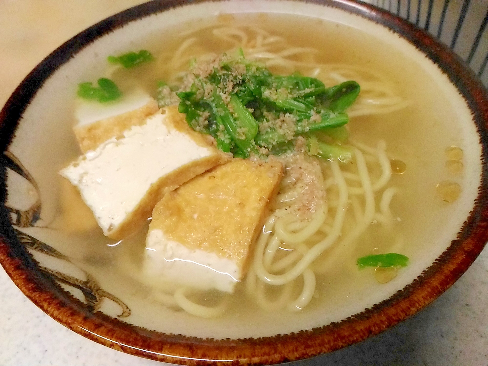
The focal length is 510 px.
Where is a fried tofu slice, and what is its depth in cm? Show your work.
Pixel: (140, 170)
Endpoints: (86, 203), (200, 134)
Apparent size = √((200 - 86)² + (203 - 134)²) = 133 px
Real size ≈ 4.7 cm
Depth = focal length · real size / apparent size = 510 · 4.7 / 133 = 18.0 cm
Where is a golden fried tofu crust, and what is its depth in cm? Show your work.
Pixel: (220, 208)
Endpoints: (149, 229), (282, 175)
Apparent size = √((282 - 149)² + (229 - 175)²) = 144 px
Real size ≈ 4.9 cm
Depth = focal length · real size / apparent size = 510 · 4.9 / 144 = 17.4 cm
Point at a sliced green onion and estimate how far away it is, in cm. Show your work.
Pixel: (131, 58)
Endpoints: (108, 61), (153, 56)
Apparent size = √((153 - 108)² + (61 - 56)²) = 45 px
Real size ≈ 2.1 cm
Depth = focal length · real size / apparent size = 510 · 2.1 / 45 = 23.8 cm
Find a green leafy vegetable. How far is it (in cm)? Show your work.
Pixel: (263, 107)
Endpoints: (160, 90), (346, 121)
Apparent size = √((346 - 160)² + (121 - 90)²) = 189 px
Real size ≈ 7.3 cm
Depth = focal length · real size / apparent size = 510 · 7.3 / 189 = 19.7 cm
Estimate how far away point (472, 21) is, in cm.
20.4
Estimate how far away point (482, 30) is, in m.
0.204
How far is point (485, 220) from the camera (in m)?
0.150
